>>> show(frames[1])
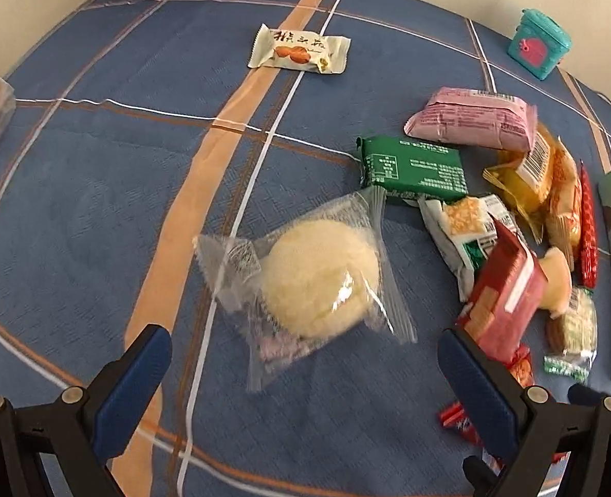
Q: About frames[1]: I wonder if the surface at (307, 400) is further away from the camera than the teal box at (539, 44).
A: nope
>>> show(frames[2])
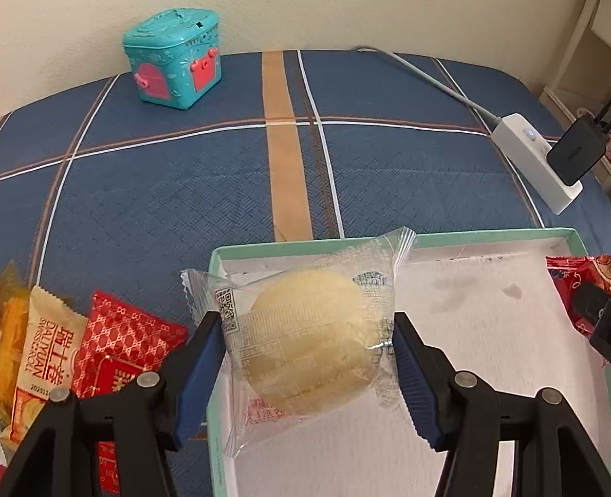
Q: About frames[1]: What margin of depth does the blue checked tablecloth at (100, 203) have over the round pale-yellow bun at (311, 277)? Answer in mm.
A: 46 millimetres
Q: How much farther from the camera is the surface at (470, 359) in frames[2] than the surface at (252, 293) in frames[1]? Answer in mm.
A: 34 millimetres
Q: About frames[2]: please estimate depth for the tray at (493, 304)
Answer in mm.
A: 197 millimetres
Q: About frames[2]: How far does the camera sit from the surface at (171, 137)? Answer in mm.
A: 249 millimetres
